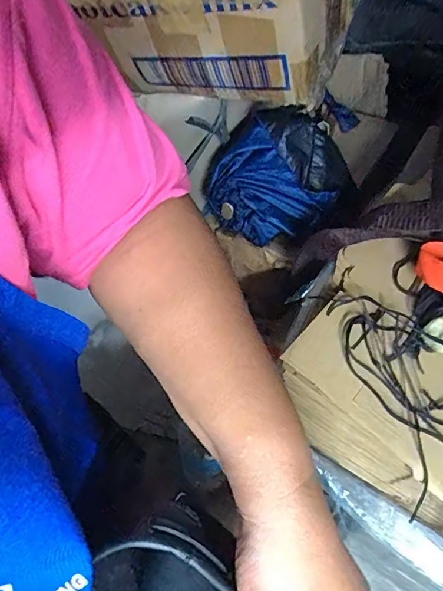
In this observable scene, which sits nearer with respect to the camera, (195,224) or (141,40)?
(195,224)

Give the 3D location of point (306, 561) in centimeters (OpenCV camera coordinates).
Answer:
(4.0, 12.4, 20.9)

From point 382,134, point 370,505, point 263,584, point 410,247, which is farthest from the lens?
point 382,134

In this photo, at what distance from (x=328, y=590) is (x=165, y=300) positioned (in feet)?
0.547

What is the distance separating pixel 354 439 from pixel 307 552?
0.132 meters

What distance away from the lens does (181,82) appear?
0.456 metres

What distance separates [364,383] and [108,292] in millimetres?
197

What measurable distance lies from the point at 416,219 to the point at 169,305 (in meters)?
0.245

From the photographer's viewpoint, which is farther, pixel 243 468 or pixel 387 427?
pixel 387 427

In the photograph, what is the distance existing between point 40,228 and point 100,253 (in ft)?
0.166

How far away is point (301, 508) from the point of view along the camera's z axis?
21.6 cm

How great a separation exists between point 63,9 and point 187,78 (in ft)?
0.845

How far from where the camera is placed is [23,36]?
0.183m

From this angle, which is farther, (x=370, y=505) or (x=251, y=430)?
(x=370, y=505)

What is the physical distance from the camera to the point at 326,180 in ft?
1.618

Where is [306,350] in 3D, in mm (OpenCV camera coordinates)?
(66, 43, 347)

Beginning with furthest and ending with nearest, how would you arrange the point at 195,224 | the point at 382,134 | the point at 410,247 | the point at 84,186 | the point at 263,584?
1. the point at 382,134
2. the point at 410,247
3. the point at 195,224
4. the point at 84,186
5. the point at 263,584

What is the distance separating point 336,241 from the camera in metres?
0.403

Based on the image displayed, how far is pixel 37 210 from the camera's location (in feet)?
0.708

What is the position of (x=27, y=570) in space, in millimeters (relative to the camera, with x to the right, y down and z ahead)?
(-76, 107, 174)

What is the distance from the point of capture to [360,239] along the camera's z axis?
0.388 m

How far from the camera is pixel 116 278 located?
274 mm

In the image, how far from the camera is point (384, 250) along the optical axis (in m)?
0.388
